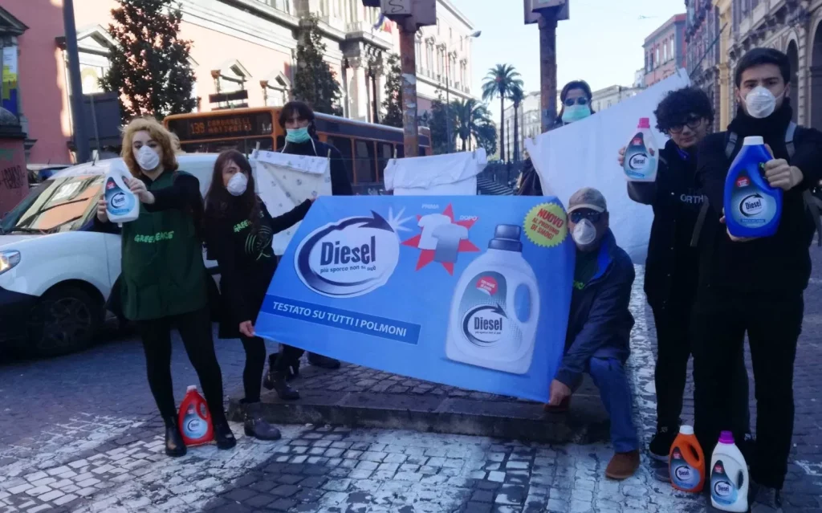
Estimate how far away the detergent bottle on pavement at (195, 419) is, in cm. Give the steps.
Endpoints: (187, 386), (201, 445)
Real size ≈ 37.3 cm
Size in the image = √((201 - 187)² + (445 - 386)²) = 61 px
Focal length ≈ 720 px
Depth = focal length · real size / size in the image = 720 · 37.3 / 61 = 440.3 cm
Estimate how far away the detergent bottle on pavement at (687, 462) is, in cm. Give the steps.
Endpoints: (687, 424), (686, 492)
Real size ≈ 32.4 cm
Size in the image = √((687 - 686)² + (492 - 424)²) = 68 px
Depth = focal length · real size / size in the image = 720 · 32.4 / 68 = 343.1 cm
